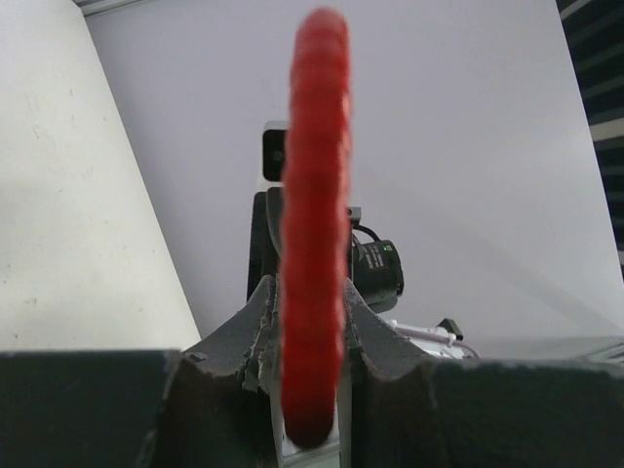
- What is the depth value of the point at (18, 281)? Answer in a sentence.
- I'd estimate 336 mm.
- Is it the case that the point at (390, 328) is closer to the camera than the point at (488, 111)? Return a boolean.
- true
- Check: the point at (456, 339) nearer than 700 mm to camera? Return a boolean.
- true
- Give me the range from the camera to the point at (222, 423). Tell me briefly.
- Roughly 55 mm.
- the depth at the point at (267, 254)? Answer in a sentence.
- It's about 255 mm away.
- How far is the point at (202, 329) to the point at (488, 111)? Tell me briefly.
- About 751 mm apart.
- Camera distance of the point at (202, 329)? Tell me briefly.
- Roughly 796 mm.
